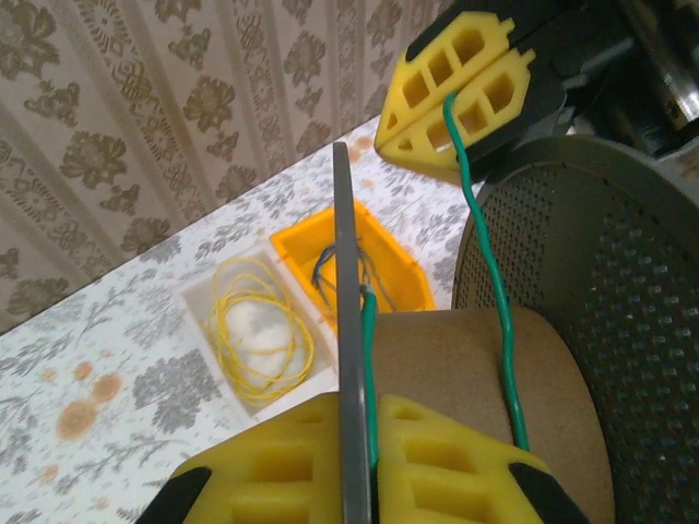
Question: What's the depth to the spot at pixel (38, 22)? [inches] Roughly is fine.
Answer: 14 in

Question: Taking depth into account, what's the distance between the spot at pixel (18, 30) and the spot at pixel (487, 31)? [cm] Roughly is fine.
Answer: 39 cm

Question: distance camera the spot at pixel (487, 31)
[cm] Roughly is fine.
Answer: 13 cm

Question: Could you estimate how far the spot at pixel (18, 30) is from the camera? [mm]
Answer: 341 mm

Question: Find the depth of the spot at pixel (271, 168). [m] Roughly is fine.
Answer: 0.64 m

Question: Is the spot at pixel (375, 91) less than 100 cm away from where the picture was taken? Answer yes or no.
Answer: Yes

